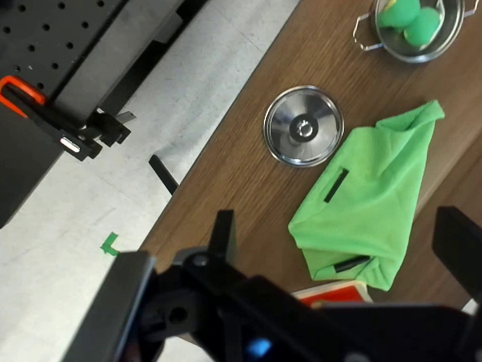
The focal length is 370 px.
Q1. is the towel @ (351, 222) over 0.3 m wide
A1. no

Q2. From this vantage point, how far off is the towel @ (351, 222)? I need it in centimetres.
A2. 48 cm

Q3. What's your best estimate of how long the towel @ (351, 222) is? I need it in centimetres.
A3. 23 cm

